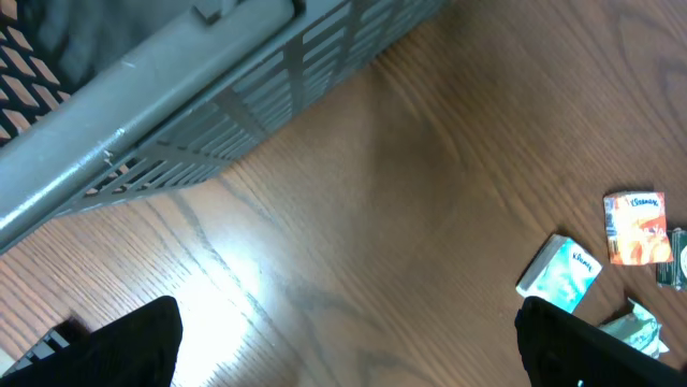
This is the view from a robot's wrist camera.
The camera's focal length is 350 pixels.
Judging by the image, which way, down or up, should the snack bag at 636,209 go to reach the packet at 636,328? down
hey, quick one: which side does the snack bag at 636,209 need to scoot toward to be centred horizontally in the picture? left
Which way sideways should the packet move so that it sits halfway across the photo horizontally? left
